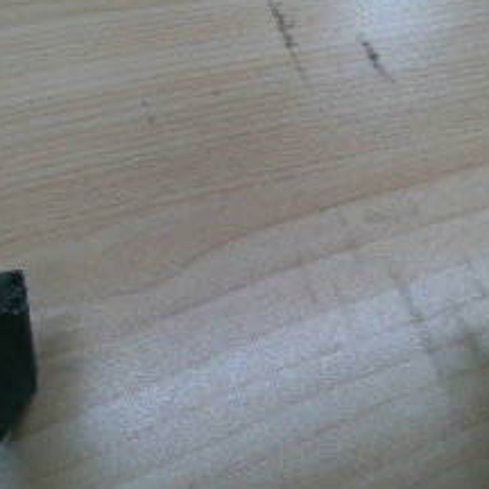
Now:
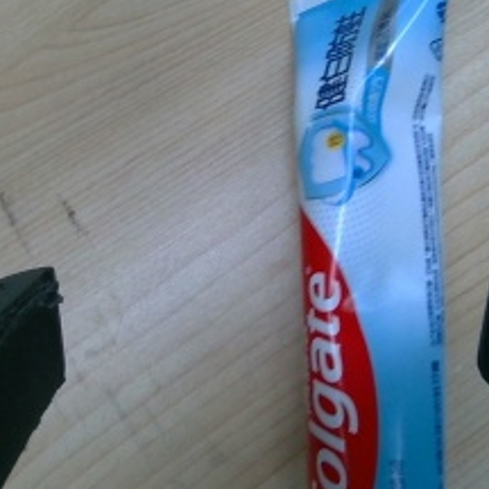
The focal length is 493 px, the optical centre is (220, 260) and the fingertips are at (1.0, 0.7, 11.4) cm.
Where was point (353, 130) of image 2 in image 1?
out of view
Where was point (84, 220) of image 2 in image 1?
[391, 67]
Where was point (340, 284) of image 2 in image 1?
out of view
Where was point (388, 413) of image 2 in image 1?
out of view
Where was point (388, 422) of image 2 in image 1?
out of view
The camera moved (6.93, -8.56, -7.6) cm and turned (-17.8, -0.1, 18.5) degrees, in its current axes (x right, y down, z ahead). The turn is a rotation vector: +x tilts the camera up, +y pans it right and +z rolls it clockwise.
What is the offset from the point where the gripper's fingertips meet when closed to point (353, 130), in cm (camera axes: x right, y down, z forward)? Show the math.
Match in image 1: out of view, so can't triangulate
Depth ≈ 14.3 cm
Right of the camera = (x − centre x) × depth ÷ focal length = (353 − 220) × 14.3 ÷ 493 = 3.9 cm
Down from the camera = (y − centre y) × depth ÷ focal length = (130 − 260) × 14.3 ÷ 493 = -3.8 cm
From the fingertips = (right, down, depth) − fingertips = (3.9, -3.8, 14.3) − (1.0, 0.7, 11.4) = (2.9, -4.5, 2.9) cm
Is that point where the fingertips would close? no
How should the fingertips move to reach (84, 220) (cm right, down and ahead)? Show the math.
Match in image 1: (391, 67)
Lens distortion: small
Without the rotation = (391, 67) rotated by (17.8, 0.1, -18.5) degrees = (316, -199)
Shift in y = -199 − 220 = -419 px
Pixels from centre = -199 − 260 = -459 px
Depth = (focal length × move down − pixels from centre × move ahead) ÷ shift = (493 × (-8.56) − (-459) × (-7.6)) ÷ (-419) = (-4220.08 − 3488.4) ÷ (-419) = -7708.48 ÷ (-419) = 18.4 cm
Right of the camera = (x − centre x) × depth ÷ focal length = (84 − 220) × 18.4 ÷ 493 = -5.1 cm
Down from the camera = (y − centre y) × depth ÷ focal length = (220 − 260) × 18.4 ÷ 493 = -1.5 cm
From the fingertips = (right, down, depth) − fingertips = (-5.1, -1.5, 18.4) − (1.0, 0.7, 11.4) = (-6.1, -2.2, 7.0) cm
Is that point where the fingertips would close? no
